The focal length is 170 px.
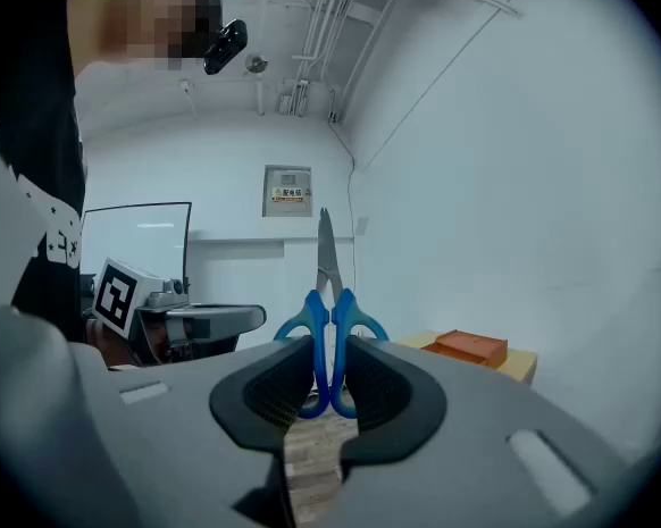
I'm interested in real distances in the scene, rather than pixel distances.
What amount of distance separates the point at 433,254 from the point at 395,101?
1178mm

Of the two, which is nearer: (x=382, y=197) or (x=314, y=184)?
(x=382, y=197)

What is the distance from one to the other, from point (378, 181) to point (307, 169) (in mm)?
780

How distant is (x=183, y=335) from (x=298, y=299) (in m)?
1.398

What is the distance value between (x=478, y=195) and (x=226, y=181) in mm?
1931

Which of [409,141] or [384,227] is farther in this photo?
[384,227]

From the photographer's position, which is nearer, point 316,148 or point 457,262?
point 457,262

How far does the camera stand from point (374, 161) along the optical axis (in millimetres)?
1363

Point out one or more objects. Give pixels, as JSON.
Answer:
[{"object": "blue-handled steel scissors", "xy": [329, 312]}]

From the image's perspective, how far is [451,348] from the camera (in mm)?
529

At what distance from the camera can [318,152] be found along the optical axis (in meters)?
1.668

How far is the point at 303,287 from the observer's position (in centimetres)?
154.0

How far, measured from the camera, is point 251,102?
1.433m

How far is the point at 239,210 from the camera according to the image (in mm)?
1420

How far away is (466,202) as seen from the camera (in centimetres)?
64.7

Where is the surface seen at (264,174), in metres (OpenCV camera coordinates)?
(-0.661, -0.886, 1.505)

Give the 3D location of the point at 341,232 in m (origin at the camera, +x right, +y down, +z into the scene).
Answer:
(0.104, -0.306, 1.622)

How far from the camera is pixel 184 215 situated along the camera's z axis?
1.049 metres
